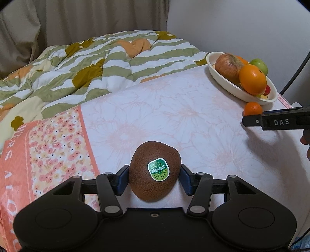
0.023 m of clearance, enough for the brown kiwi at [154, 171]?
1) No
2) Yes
1)
